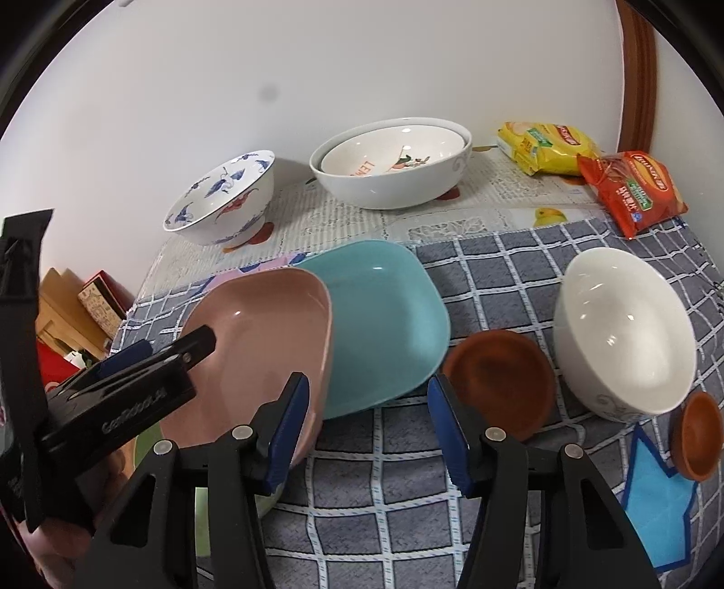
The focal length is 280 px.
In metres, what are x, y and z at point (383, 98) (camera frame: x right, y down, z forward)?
(0.023, -0.309, 0.327)

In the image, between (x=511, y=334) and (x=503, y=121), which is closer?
(x=511, y=334)

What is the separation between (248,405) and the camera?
17.2 centimetres

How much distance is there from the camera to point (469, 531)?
4.65 inches

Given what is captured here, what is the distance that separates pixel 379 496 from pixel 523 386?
0.354 feet

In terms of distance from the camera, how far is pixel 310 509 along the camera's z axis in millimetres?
137

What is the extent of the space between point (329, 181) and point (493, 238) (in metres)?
0.175

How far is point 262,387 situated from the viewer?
175mm

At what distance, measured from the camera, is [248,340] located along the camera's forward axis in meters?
0.199

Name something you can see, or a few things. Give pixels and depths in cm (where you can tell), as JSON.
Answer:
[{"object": "white ceramic bowl", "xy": [624, 335]}, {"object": "small brown clay dish", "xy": [503, 384], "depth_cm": 15.5}]

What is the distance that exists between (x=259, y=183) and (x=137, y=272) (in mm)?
500

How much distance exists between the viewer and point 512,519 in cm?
4.0

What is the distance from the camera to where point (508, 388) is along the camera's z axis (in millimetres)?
152

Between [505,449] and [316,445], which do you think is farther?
[316,445]

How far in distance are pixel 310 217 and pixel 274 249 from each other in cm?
6.3

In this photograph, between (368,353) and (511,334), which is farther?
(368,353)

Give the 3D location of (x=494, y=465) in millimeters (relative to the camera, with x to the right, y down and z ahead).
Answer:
(33, 41, 60)

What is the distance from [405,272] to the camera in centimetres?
22.3
